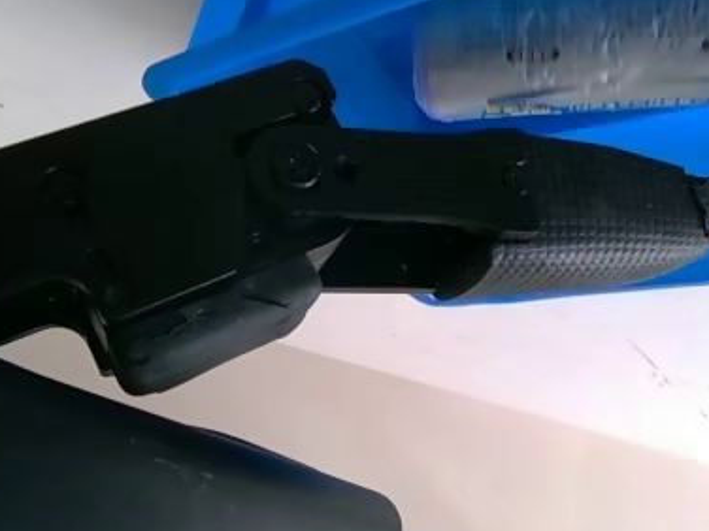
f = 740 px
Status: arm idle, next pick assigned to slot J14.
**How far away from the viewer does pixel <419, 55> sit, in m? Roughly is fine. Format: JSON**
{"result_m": 0.22}

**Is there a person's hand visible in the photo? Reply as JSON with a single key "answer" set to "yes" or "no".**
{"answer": "no"}

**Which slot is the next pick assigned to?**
Slot J14

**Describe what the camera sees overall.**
Black gripper parts, one with a textured grip pad, reach across the view over a pale surface. Behind them is a bright blue plastic container with a silvery cylindrical object in it, partly cut off by the edge of the photo.

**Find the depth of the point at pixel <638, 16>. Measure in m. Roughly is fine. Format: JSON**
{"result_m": 0.20}

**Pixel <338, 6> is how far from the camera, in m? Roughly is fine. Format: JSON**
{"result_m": 0.17}

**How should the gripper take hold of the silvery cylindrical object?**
Gently, across its curved sides.

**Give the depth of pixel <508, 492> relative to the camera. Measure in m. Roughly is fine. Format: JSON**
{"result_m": 0.97}

